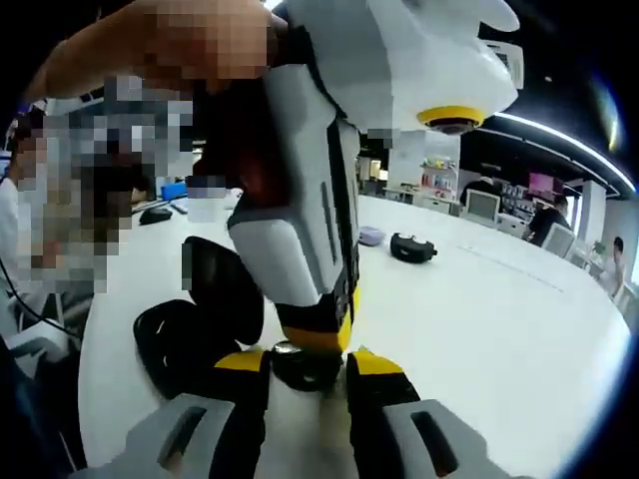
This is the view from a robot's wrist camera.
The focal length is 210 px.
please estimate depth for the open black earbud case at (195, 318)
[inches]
5 inches.
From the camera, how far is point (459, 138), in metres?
2.74 metres.
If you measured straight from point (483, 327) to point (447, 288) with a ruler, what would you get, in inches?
3 inches.
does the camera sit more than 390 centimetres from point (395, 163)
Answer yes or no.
Yes.
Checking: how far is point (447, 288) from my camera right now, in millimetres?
211 millimetres.
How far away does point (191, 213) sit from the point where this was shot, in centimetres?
53 centimetres.
